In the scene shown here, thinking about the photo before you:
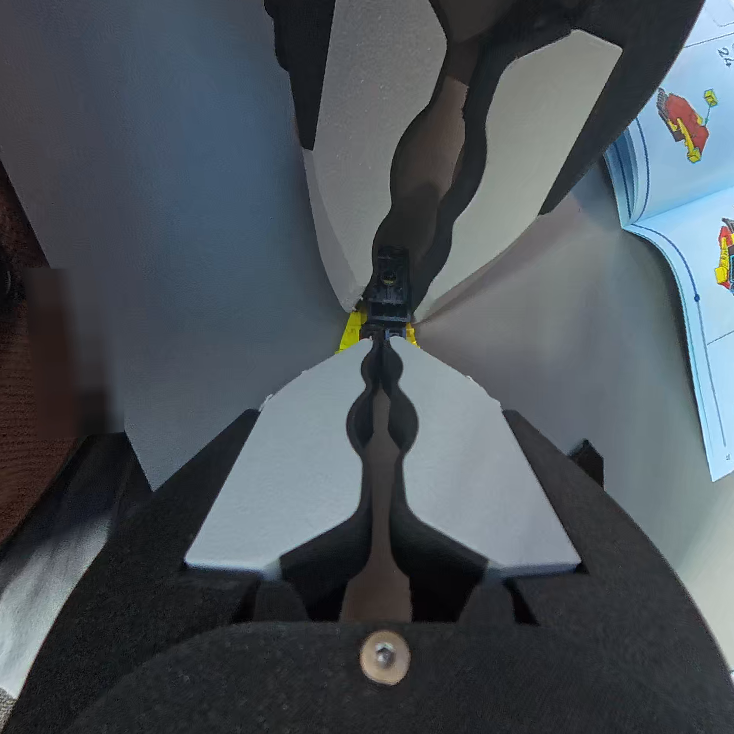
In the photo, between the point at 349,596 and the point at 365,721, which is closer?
the point at 365,721

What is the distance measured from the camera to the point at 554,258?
179 mm

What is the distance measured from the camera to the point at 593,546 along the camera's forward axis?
2.54 inches

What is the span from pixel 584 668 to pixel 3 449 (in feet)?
0.69

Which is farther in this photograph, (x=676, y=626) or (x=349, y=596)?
(x=349, y=596)

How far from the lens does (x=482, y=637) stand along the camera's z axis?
5.0cm

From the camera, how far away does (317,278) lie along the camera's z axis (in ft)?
0.52

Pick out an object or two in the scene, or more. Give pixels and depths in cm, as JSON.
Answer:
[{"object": "assembly", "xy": [389, 288], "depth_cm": 14.6}]

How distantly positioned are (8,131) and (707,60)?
0.933 ft

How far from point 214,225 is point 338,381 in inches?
3.51

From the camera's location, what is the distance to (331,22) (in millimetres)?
90

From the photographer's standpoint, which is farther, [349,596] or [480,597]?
[349,596]

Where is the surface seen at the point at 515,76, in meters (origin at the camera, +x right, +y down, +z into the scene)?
(0.036, -0.069, 0.098)

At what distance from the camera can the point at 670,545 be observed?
179mm

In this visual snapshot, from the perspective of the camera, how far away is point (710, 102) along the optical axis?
0.18 meters

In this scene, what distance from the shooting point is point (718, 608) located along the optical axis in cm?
18.1

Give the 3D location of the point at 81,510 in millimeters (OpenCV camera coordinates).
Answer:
(-160, 81, 236)

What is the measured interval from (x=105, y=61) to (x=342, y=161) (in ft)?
0.36
